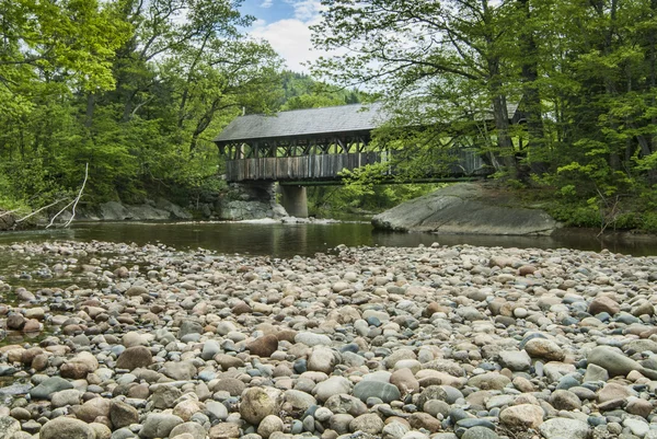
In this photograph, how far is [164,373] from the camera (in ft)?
8.44

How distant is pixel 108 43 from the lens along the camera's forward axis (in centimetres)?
1059

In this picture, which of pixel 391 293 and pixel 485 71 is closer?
pixel 391 293

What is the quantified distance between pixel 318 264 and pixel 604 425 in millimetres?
5392

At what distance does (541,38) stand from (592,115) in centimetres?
232

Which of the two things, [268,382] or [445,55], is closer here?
[268,382]

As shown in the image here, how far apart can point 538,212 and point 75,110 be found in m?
18.5

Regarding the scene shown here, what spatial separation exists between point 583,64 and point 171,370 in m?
11.2

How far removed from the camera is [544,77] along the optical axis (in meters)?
12.1

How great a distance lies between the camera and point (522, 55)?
40.0ft

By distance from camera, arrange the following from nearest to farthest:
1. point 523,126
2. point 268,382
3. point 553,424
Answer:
point 553,424 → point 268,382 → point 523,126

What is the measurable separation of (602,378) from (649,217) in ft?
33.7

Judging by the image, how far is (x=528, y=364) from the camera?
254 cm

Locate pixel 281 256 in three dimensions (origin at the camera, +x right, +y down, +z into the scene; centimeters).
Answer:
(-79, 63, 833)

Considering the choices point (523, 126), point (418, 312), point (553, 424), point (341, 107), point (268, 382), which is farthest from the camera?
point (341, 107)

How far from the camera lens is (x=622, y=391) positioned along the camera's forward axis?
2.10m

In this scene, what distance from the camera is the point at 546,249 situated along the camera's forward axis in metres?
9.05

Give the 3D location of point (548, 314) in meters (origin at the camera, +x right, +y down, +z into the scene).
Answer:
(1.61, 0.70, 3.62)

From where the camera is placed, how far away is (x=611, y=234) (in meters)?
11.3

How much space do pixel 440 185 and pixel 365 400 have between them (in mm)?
28436

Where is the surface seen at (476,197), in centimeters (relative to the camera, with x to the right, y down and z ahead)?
(434, -64, 1441)

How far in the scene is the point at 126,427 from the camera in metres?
2.01

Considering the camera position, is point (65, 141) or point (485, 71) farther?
point (65, 141)
